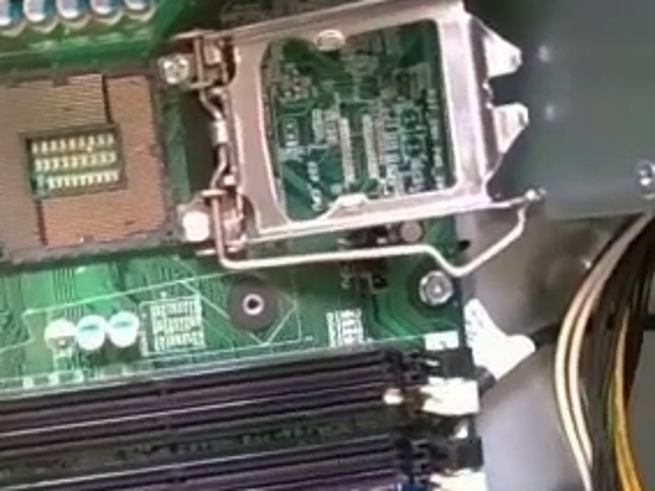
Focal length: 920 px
Seen from the camera, of point column 376, row 355 and point column 605, row 68 the further one is point column 376, row 355.
Looking through the camera, point column 209, row 260 is about 21cm away.
Point column 40, row 327 is at a depth of 20cm.
Behind point column 230, row 100, at a greater camera distance, sits point column 538, row 385, by 3cm.
The distance between the lens and point column 369, row 151 is 22cm.
The segment joining point column 376, row 355 and point column 538, row 385 has a length of 5cm.
A straight line from point column 209, row 260 to point column 369, row 151 would be 4cm long.
